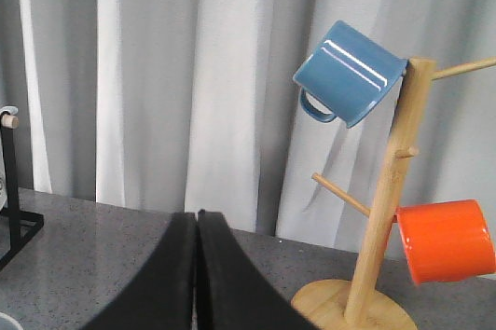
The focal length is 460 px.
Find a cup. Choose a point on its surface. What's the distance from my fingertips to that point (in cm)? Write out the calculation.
Where the fingertips would meet: pixel (206, 260), depth ≈ 11.7 cm
Cup: pixel (350, 71), depth ≈ 37.2 cm
Forward = object depth - fingertip depth = 37.2 - 11.7 = 25.5 cm
Right of the fingertips ≈ 12.2 cm
Down from the fingertips ≈ -8.3 cm
Total distance = √(forward² + right² + down²) = √(25.5² + 12.2² + (-8.3)²) = 29.5 cm
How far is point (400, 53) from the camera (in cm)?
52.1
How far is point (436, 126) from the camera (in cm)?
56.6
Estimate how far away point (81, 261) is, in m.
0.557
